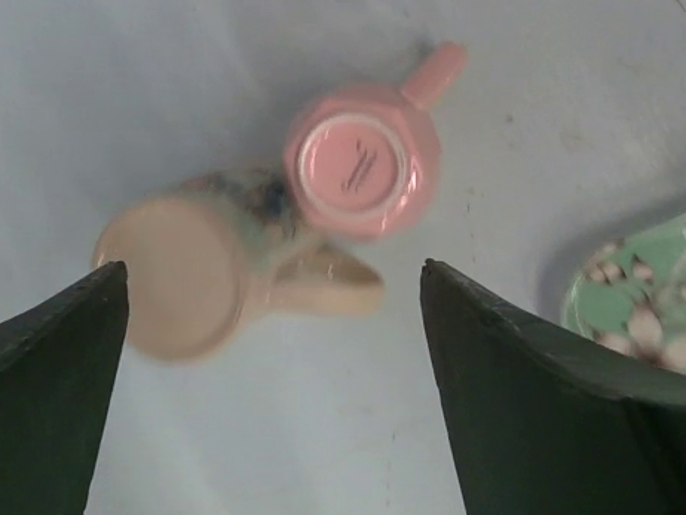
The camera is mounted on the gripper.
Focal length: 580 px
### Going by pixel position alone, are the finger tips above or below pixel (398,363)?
above

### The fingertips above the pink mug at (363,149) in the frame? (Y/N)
N

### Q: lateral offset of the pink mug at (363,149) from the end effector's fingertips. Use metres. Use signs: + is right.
0.037

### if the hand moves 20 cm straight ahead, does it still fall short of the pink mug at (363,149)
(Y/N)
N

